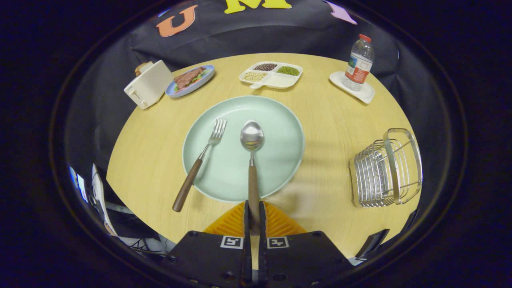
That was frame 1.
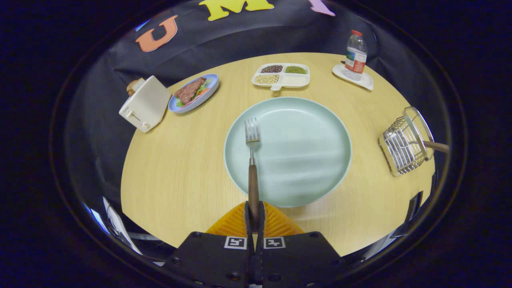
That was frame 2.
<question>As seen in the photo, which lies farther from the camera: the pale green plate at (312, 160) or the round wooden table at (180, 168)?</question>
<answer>The round wooden table</answer>
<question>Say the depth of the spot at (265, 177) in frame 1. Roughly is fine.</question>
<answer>Approx. 7 inches</answer>
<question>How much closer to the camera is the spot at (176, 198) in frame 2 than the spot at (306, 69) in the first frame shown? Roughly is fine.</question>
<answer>5 inches</answer>
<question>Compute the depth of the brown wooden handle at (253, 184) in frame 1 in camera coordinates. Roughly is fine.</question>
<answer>Approx. 6 inches</answer>
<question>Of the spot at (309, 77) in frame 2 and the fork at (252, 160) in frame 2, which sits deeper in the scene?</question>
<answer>The spot at (309, 77) in frame 2</answer>
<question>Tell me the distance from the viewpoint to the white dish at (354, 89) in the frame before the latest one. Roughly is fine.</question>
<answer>Approx. 10 inches</answer>
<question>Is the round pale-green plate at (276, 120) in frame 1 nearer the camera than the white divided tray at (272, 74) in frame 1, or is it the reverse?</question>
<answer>The round pale-green plate</answer>
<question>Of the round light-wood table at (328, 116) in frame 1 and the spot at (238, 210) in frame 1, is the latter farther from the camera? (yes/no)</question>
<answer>No</answer>
